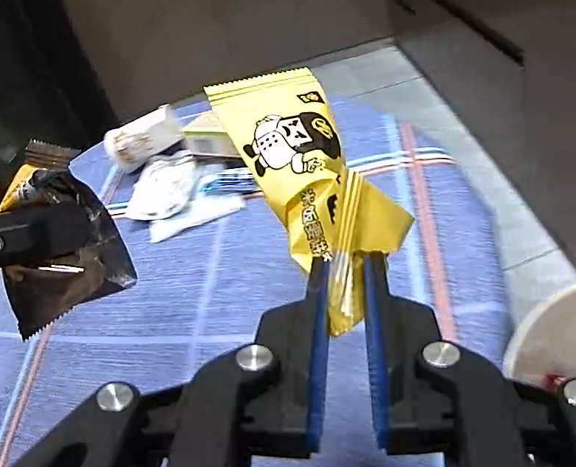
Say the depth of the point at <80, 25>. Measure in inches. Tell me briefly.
The estimated depth of the point at <80, 25> from the camera is 61.4 inches.

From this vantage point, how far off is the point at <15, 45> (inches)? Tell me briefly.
The point at <15, 45> has a depth from the camera of 57.8 inches.

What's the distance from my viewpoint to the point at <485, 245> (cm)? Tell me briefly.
The camera is separated from the point at <485, 245> by 29.9 centimetres.

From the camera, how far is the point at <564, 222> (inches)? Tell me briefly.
The point at <564, 222> has a depth from the camera of 32.5 inches.

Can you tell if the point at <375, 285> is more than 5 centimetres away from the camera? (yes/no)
yes

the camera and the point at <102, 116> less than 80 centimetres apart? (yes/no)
no

